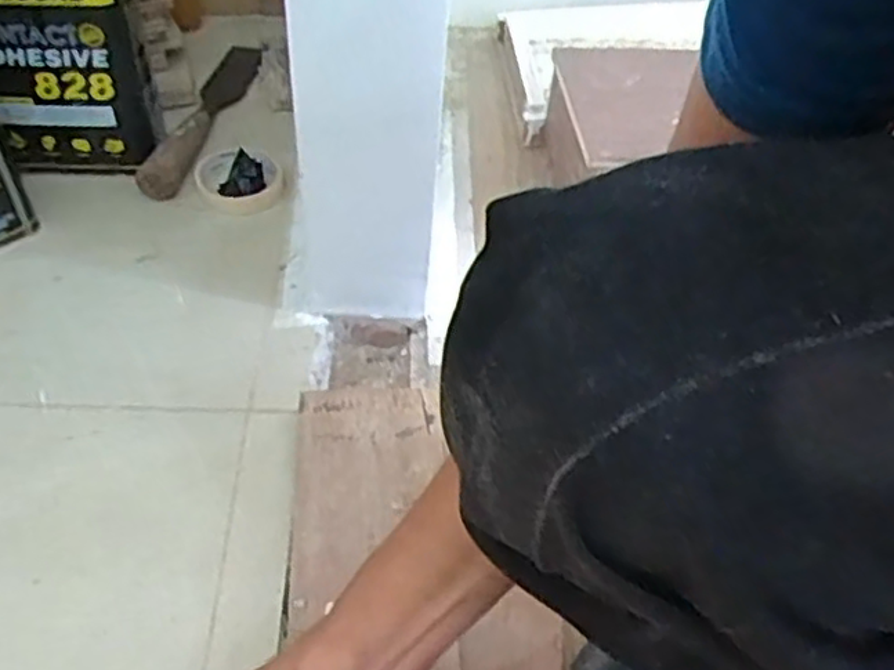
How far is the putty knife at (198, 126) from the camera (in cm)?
96.2
